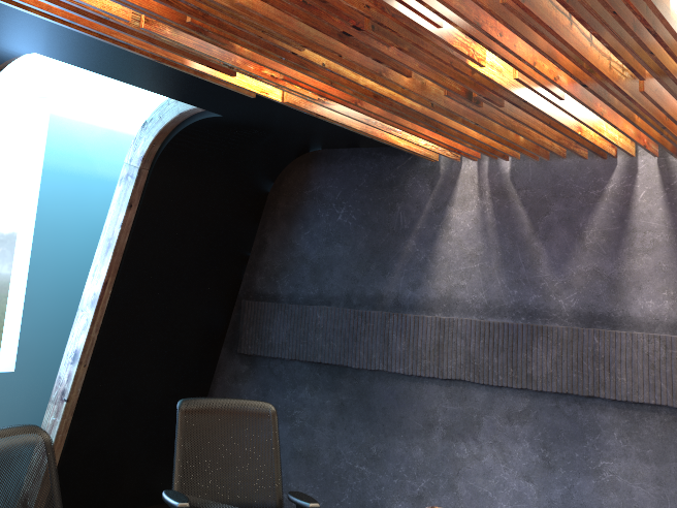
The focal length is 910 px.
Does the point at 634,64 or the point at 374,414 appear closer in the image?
the point at 634,64

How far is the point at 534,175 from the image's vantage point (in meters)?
6.89

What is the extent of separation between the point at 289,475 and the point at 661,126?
4.17 m

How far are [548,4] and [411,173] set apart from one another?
12.7 feet

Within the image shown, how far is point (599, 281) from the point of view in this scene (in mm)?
6610

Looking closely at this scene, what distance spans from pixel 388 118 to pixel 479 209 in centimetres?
170

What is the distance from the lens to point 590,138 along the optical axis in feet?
19.6

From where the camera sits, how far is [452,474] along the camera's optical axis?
23.2 ft

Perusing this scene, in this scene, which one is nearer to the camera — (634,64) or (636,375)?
(634,64)

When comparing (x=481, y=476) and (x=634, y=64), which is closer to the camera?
(x=634, y=64)

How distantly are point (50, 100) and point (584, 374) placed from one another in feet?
15.3

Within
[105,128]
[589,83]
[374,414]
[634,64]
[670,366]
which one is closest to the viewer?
[634,64]

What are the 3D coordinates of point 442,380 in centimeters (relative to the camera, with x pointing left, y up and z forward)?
(-77, -92, 716)

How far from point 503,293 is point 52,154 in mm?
3812

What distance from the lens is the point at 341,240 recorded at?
770 centimetres

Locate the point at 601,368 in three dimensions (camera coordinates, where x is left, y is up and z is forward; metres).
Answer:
(-1.77, -0.74, 6.55)

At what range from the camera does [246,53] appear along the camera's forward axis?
14.3 feet

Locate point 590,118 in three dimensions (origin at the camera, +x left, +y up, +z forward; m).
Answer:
(-1.52, 0.82, 5.51)

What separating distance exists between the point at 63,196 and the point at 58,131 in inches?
21.9

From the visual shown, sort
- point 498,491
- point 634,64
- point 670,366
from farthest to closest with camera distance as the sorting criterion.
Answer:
point 498,491
point 670,366
point 634,64

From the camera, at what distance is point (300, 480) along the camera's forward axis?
7722 millimetres

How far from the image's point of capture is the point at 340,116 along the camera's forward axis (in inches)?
230

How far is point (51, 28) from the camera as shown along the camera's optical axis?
4453 mm
